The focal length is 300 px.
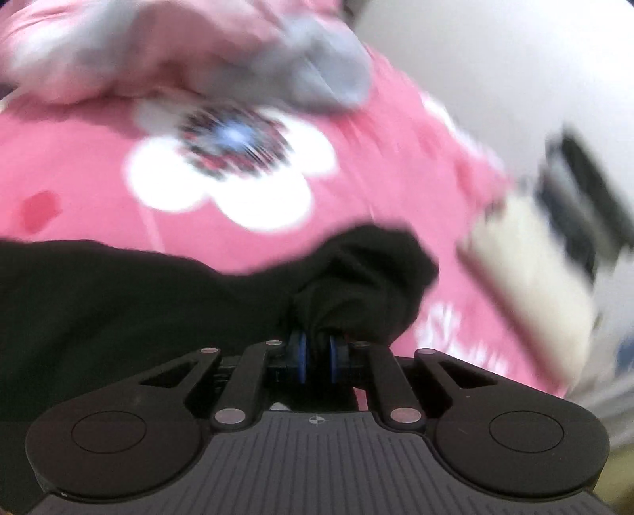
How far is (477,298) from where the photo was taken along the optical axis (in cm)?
29.3

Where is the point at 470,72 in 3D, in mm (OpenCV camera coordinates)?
(752, -925, 1045)

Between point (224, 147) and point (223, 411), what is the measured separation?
0.273 meters

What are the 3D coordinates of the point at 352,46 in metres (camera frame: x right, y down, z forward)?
(0.059, -0.321, 0.343)

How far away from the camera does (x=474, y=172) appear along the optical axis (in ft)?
1.502

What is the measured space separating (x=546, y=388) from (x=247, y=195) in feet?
1.339

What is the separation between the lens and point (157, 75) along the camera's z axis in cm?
25.5

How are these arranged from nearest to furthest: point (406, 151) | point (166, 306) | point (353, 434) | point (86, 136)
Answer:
point (353, 434) < point (166, 306) < point (86, 136) < point (406, 151)

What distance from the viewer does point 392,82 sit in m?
0.566

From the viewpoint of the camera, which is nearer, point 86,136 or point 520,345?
point 86,136

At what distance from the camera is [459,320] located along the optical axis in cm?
26.8

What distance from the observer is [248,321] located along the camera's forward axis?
181mm

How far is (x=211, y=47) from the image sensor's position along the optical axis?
226mm

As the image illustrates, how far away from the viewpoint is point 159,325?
0.162 m

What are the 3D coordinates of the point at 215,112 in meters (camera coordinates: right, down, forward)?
(-0.111, -0.179, 0.299)

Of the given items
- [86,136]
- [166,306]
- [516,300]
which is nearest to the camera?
[166,306]

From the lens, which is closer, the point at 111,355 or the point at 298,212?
the point at 111,355

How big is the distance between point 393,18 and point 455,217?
1.684 m

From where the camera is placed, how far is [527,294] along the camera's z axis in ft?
0.902

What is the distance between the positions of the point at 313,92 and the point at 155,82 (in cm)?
20.0

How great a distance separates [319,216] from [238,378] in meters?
0.211

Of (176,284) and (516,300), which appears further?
(516,300)

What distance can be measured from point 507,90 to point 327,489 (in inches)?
58.79
